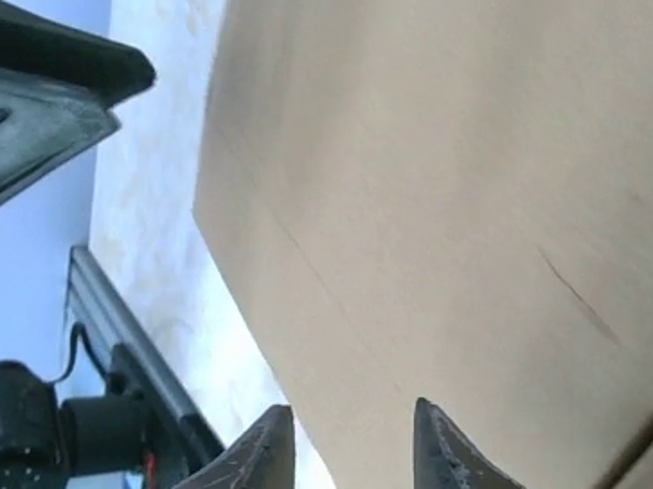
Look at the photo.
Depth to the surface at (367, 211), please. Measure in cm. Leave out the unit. 22.9
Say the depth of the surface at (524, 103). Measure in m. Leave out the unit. 0.174
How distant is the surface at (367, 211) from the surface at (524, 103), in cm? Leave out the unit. 6.9
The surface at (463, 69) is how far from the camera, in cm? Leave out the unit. 19.3
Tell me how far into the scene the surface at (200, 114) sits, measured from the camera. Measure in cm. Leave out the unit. 50.8
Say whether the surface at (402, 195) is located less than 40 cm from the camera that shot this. Yes
